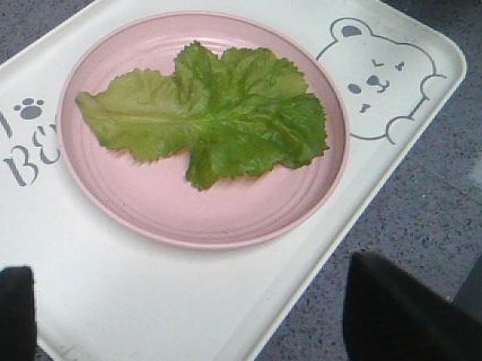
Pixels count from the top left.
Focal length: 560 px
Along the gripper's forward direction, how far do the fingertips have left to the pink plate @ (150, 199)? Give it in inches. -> 9.3 inches
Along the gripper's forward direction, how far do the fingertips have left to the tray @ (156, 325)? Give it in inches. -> 6.5 inches
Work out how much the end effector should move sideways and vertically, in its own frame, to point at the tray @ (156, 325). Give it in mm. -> 15 millimeters left and 140 millimeters down
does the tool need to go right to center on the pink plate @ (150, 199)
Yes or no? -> no
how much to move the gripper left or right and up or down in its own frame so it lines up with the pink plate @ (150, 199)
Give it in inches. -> 0.8 inches left and 3.7 inches down
